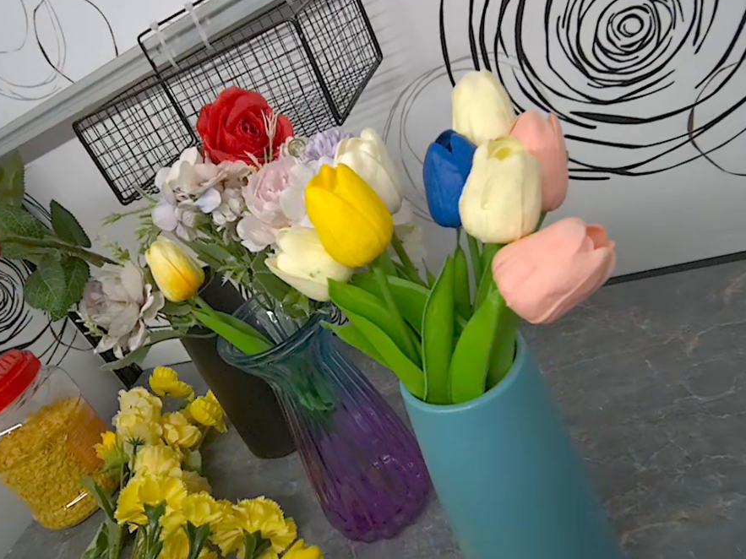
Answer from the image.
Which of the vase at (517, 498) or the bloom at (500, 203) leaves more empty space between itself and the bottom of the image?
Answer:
the bloom
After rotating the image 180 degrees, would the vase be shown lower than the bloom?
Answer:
no
